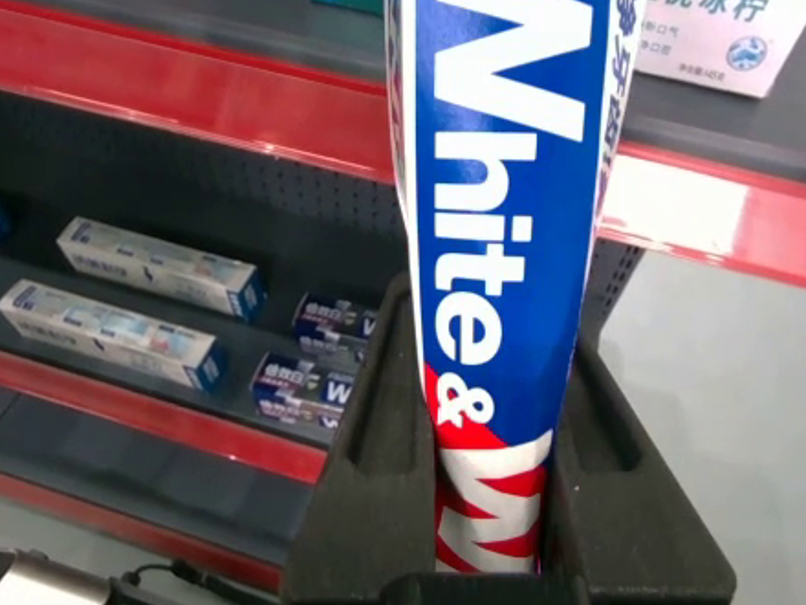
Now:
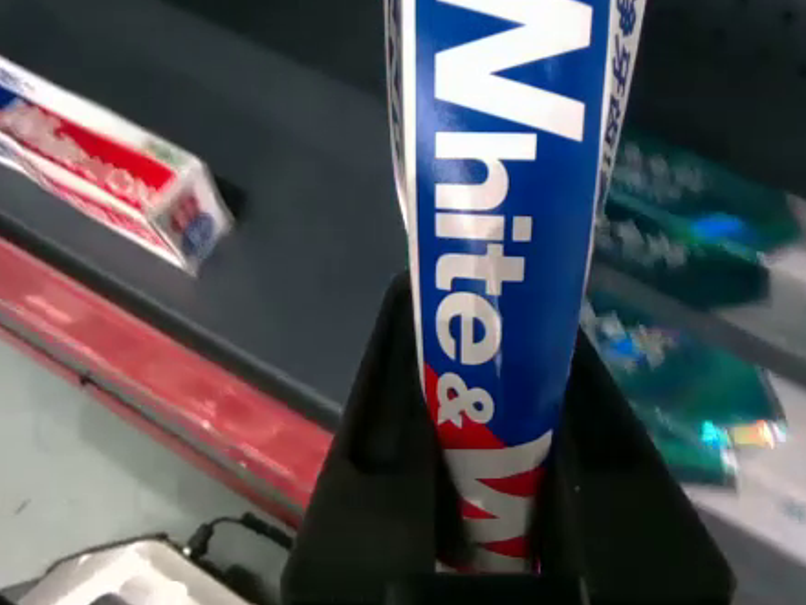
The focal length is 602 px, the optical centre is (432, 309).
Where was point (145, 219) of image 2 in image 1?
out of view
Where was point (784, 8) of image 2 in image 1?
out of view
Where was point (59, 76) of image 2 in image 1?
out of view
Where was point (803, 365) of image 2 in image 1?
out of view
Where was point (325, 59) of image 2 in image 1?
out of view
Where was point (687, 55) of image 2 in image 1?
out of view
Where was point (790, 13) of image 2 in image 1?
out of view
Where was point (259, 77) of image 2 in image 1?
out of view
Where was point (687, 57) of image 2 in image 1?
out of view
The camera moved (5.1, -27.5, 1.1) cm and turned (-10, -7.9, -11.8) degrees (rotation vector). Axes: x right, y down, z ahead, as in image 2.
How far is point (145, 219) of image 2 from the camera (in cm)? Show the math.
Match in image 1: out of view, so can't triangulate
Estimated depth ≈ 23.9 cm
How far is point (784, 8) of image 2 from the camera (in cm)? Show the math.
Match in image 1: out of view, so can't triangulate
Estimated depth ≈ 31.7 cm
